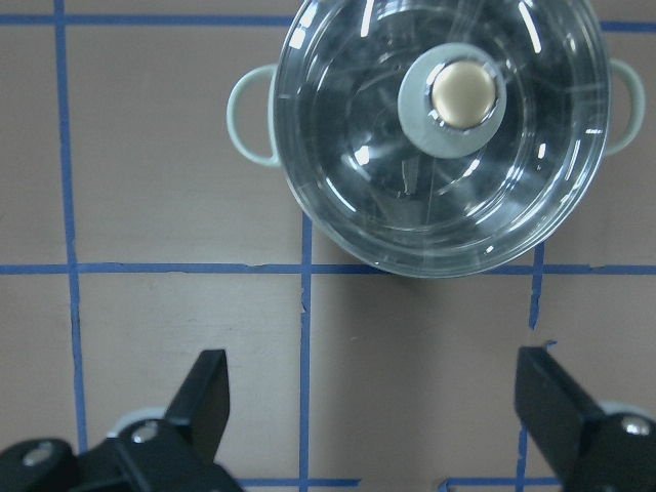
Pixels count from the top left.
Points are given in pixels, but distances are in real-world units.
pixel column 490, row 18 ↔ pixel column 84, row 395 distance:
53.5 cm
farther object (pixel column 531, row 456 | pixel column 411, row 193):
pixel column 531, row 456
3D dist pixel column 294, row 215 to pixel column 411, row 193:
12.6 cm
